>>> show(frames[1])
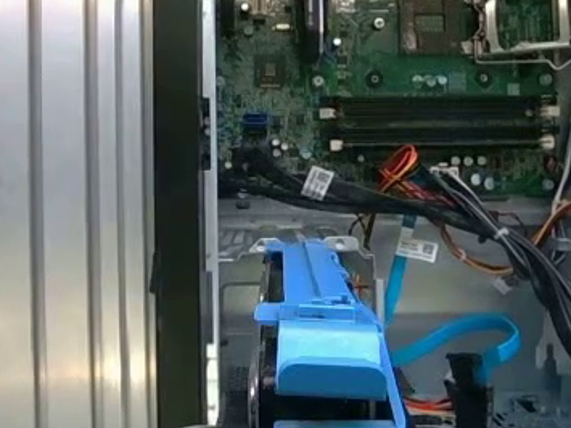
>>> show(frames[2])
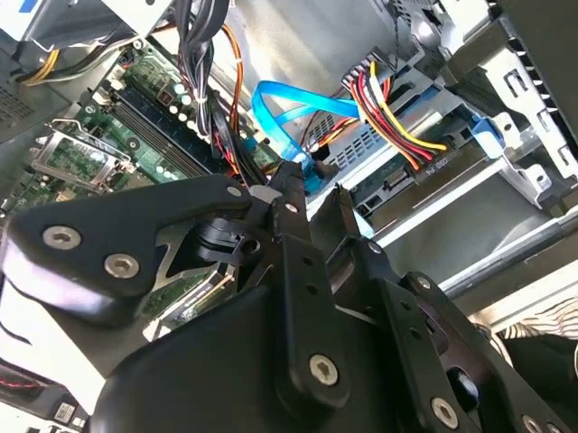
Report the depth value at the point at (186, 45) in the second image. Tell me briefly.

8.0 inches or so.

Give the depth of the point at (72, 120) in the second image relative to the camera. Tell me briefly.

11.2 inches from the camera.

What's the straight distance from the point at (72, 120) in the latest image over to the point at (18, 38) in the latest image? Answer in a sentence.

It's about 6.2 inches.

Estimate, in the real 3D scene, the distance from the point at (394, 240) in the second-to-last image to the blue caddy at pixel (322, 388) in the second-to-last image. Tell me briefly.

12.1 inches or so.

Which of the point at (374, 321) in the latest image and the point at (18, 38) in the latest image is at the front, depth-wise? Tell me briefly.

Closer: the point at (374, 321) in the latest image

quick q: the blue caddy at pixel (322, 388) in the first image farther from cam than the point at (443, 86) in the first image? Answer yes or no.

no

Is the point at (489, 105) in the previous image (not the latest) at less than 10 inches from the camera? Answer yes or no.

no

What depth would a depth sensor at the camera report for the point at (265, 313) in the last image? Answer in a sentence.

I'd say 3.0 inches.

